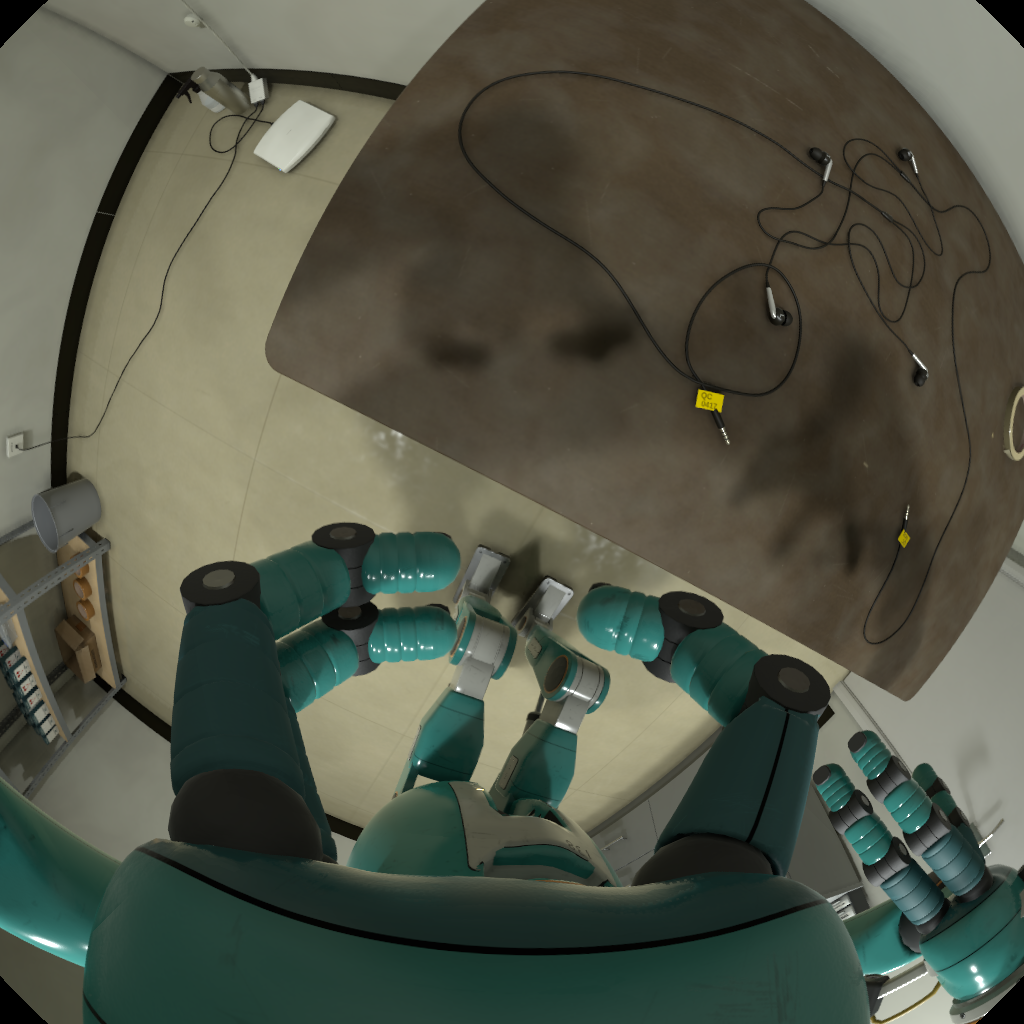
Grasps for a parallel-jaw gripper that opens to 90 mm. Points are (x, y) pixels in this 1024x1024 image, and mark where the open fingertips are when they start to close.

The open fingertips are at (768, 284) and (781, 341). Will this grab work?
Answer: No

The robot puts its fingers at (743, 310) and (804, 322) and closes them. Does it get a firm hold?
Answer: Yes

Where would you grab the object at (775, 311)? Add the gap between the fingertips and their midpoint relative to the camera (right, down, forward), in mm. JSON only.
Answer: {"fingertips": [[748, 304], [799, 322]], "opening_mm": 47, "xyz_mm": [185, -140, 229]}

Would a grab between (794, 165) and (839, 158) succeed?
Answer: Yes

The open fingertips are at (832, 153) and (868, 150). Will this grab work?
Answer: No

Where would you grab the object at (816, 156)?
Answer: [[796, 166], [839, 162]]

